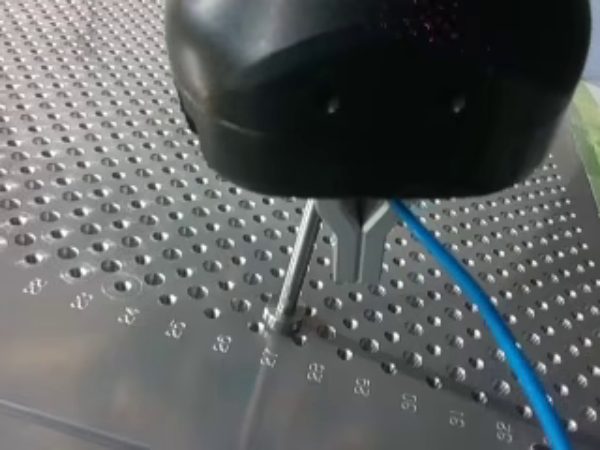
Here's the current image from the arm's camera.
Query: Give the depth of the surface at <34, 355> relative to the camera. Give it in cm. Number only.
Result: 20.8
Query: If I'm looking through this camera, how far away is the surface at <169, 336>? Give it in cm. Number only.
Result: 22.9
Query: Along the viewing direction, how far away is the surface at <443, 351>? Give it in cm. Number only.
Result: 25.8
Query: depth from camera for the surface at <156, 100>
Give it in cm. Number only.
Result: 40.2
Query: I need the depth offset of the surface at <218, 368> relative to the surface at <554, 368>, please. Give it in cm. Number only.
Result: -4.3
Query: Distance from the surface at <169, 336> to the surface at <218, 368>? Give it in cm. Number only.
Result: 2.5
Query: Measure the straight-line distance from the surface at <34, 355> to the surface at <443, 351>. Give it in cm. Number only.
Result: 16.9
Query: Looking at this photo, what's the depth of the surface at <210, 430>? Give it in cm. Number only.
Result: 19.9
